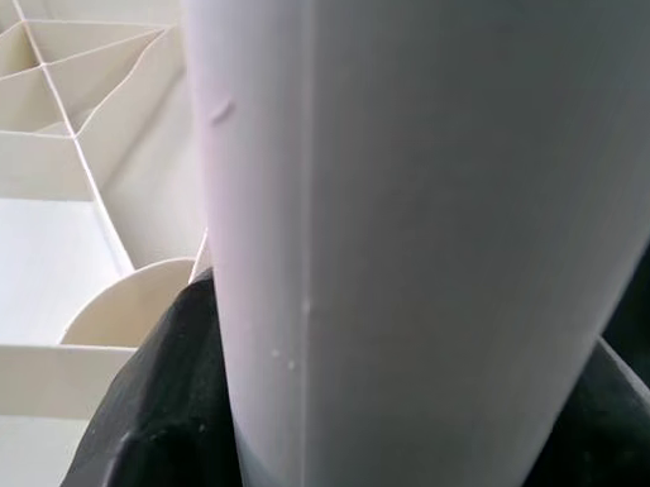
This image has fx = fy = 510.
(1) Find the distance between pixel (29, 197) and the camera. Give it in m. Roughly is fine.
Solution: 0.25
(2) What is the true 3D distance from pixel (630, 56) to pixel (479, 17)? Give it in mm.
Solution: 12
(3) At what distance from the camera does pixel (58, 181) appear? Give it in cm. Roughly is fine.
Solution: 24
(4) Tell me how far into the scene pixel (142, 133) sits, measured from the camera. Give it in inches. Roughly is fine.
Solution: 12
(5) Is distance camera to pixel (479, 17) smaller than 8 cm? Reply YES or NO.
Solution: YES
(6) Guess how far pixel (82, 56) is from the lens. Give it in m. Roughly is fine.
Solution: 0.32
